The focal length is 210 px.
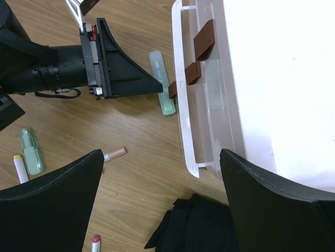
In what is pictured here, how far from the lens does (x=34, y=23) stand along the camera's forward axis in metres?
0.39

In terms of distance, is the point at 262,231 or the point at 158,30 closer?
the point at 262,231

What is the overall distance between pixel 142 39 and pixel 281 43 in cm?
30.5

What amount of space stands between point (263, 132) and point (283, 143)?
15 mm

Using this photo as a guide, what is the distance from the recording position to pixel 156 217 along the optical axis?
359 mm

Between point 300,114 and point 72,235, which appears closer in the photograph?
point 72,235

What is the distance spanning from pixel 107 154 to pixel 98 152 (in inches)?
9.09

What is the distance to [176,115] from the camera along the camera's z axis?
1.225 ft

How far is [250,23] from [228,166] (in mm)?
91

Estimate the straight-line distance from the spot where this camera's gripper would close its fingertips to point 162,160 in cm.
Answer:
22.2

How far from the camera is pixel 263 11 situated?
0.427 ft

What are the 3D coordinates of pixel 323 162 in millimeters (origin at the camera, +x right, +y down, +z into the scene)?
(94, 21, 124)

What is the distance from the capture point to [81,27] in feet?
0.83

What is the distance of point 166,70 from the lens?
0.38m

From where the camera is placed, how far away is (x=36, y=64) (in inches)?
9.93

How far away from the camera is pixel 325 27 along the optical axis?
0.13m

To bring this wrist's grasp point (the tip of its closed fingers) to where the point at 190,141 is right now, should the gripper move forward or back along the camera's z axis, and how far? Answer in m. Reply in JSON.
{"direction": "forward", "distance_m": 0.144}

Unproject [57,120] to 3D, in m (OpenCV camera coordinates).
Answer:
(-0.205, -0.012, 0.375)

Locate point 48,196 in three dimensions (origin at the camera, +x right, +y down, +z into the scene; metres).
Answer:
(-0.049, 0.028, 0.083)

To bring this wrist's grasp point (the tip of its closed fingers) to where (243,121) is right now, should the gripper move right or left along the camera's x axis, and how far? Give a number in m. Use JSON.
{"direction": "right", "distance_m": 0.049}

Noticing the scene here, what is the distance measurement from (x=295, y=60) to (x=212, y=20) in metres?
0.06

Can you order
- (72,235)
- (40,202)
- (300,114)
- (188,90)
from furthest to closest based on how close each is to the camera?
1. (188,90)
2. (300,114)
3. (72,235)
4. (40,202)

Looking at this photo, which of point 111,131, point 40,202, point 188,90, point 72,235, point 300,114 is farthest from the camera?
point 111,131

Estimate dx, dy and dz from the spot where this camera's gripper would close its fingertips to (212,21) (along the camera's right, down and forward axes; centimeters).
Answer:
(3.8, -9.7, 0.2)

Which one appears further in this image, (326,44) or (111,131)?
(111,131)

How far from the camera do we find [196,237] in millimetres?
292

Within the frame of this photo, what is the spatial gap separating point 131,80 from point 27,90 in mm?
136
